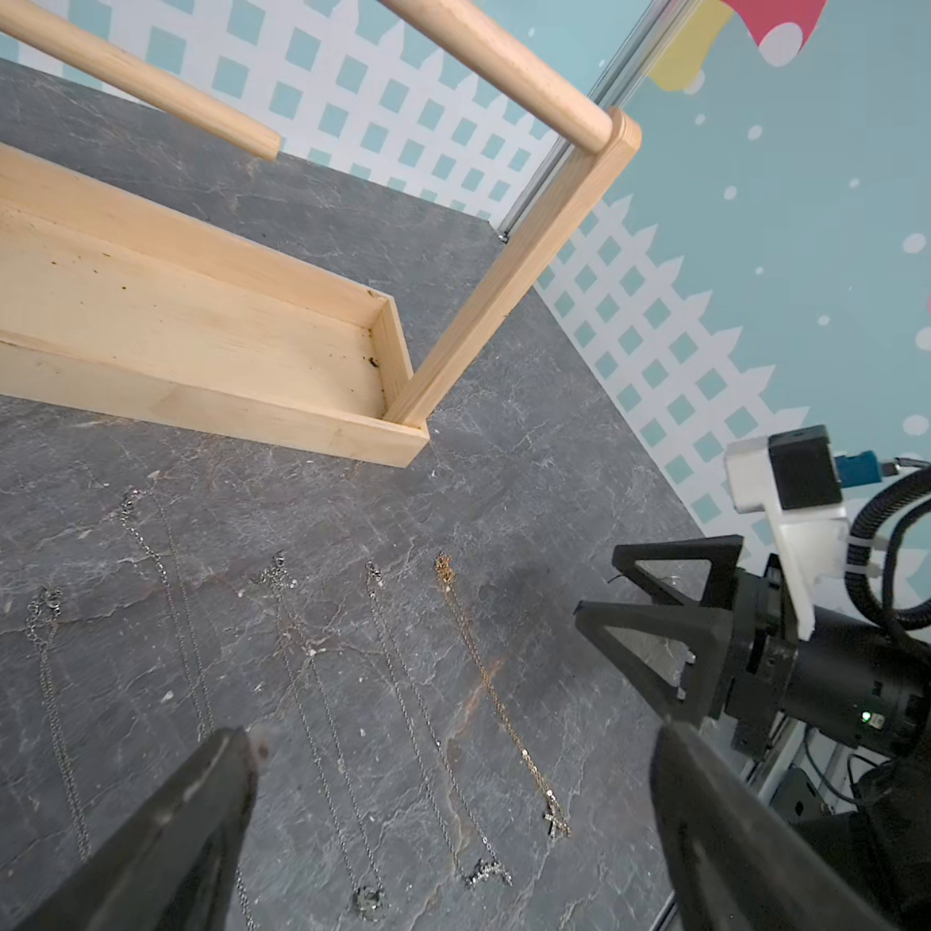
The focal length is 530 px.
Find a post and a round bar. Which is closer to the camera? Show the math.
Post: pixel (590, 173), depth ≈ 26.4 cm
Round bar: pixel (77, 44), depth ≈ 22.2 cm
Depths: 22.2 < 26.4
Closer: round bar
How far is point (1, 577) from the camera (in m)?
0.23
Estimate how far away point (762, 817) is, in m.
0.07
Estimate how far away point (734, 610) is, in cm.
28.8
